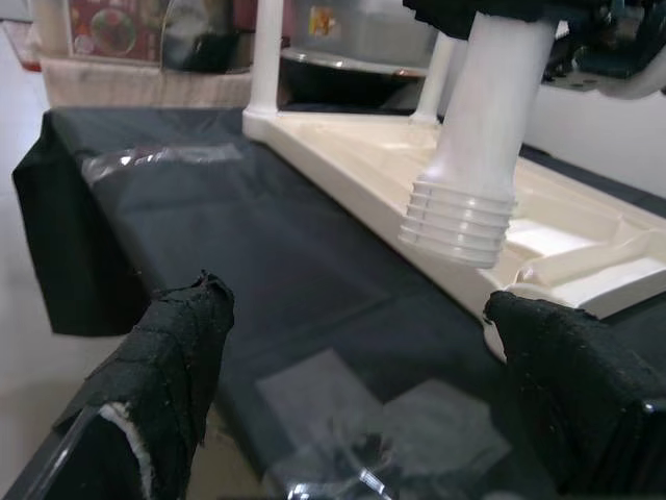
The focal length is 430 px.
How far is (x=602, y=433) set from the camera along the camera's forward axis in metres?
0.064

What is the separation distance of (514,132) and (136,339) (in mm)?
187

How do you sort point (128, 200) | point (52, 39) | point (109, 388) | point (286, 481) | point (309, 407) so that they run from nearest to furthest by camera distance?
point (109, 388) → point (286, 481) → point (309, 407) → point (128, 200) → point (52, 39)

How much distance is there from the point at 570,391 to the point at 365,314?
0.794 ft

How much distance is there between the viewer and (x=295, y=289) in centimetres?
32.5

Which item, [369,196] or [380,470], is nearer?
[380,470]

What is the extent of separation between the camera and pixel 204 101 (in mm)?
1067

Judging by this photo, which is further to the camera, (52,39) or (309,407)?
(52,39)

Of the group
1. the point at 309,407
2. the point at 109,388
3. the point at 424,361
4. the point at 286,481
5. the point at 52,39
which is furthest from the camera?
the point at 52,39

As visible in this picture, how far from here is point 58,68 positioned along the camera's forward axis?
0.880 meters

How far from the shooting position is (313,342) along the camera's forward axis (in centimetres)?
27.9

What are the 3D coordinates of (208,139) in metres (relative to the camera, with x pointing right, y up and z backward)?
(-0.177, 0.153, -0.589)

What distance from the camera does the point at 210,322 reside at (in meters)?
0.087

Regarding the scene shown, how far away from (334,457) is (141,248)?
23.5 centimetres

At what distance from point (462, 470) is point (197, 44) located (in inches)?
42.23

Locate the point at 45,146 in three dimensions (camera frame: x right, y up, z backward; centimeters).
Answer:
(-43.2, 15.2, -62.5)

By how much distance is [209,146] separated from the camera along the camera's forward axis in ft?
1.847

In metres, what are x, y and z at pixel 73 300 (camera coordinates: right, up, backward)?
(-0.499, -0.099, -0.799)

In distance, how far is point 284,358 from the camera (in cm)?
26.3

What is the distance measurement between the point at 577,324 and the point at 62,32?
1139 millimetres

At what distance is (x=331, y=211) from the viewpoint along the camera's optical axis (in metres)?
0.450

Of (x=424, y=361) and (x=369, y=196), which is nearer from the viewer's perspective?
(x=424, y=361)

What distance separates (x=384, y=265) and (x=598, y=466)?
311 mm
